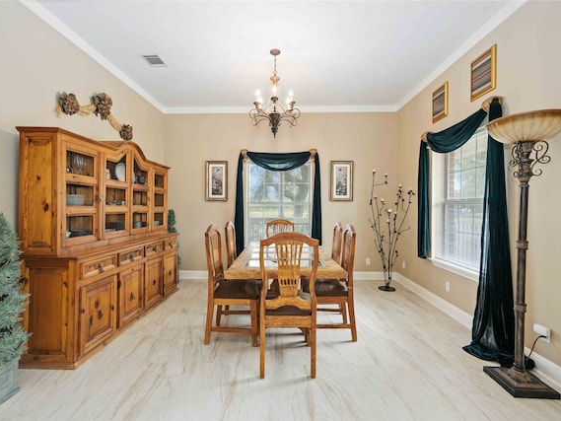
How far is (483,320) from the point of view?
2715mm

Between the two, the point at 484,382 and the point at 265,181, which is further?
the point at 265,181

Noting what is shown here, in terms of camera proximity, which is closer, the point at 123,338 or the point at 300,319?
the point at 300,319

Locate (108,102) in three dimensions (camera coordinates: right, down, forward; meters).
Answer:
(-2.08, -1.31, 3.58)

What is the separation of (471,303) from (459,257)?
0.59 m

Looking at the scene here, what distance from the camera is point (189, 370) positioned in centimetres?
235

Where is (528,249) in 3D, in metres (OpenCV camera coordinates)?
(2.04, 0.32, 2.46)

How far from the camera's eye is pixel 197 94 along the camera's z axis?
464cm

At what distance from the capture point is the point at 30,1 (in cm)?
251

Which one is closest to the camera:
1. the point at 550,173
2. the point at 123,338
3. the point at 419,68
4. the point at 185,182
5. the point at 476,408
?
the point at 476,408

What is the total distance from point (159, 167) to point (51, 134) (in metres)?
1.82

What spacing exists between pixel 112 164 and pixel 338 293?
271 centimetres

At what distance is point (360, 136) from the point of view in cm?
527

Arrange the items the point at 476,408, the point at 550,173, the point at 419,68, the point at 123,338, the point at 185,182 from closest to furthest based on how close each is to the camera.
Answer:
the point at 476,408
the point at 550,173
the point at 123,338
the point at 419,68
the point at 185,182

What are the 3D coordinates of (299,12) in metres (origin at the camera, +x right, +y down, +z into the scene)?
(0.17, -1.78, 2.68)

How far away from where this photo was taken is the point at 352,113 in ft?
17.3

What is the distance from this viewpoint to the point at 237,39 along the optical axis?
10.2ft

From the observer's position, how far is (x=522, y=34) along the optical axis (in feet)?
8.26

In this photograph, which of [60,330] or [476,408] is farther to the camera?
[60,330]

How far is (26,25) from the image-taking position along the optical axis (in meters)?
2.51

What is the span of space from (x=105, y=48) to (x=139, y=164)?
131 centimetres

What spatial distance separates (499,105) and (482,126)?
14.6 inches

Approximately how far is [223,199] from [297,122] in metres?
1.89
